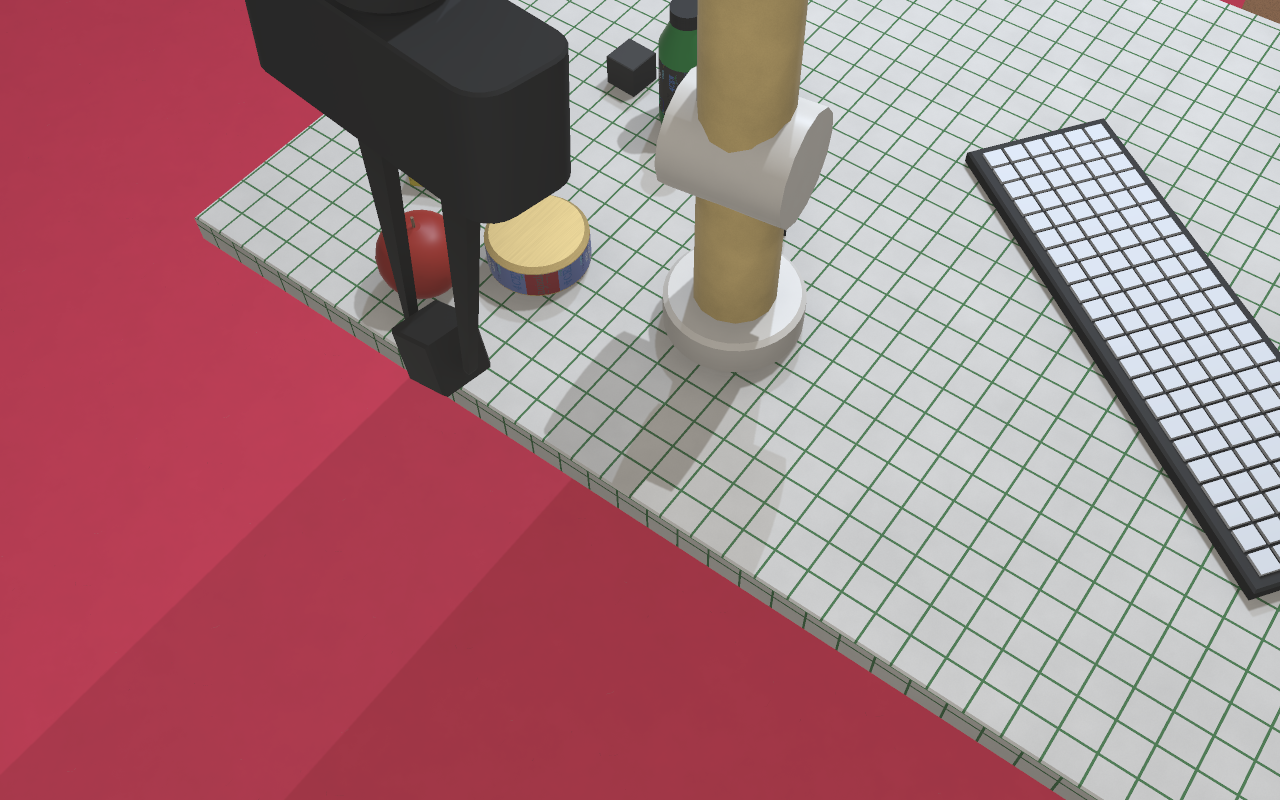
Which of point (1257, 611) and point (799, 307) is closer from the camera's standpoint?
point (1257, 611)

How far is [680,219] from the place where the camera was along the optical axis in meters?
1.058

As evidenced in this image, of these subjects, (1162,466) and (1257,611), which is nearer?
(1257,611)

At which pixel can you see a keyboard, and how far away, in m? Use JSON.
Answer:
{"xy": [1154, 329], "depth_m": 0.963}

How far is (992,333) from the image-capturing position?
98.5cm

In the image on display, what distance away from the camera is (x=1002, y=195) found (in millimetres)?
1047

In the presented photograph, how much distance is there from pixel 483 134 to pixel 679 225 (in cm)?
67.0

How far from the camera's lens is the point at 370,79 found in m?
0.415

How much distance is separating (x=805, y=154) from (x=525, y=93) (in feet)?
1.476

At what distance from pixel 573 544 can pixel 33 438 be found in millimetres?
887

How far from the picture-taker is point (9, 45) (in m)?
2.540

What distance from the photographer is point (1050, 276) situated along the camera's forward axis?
3.276 ft

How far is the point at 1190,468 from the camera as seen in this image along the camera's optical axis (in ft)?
2.934

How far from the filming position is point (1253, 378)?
935mm

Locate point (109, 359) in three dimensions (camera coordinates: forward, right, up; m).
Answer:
(2.092, -0.878, 0.067)

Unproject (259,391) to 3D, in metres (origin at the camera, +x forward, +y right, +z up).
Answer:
(2.050, -0.617, 0.014)

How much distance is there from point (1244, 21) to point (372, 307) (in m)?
0.847

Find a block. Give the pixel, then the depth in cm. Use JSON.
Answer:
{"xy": [631, 67], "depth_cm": 111.8}
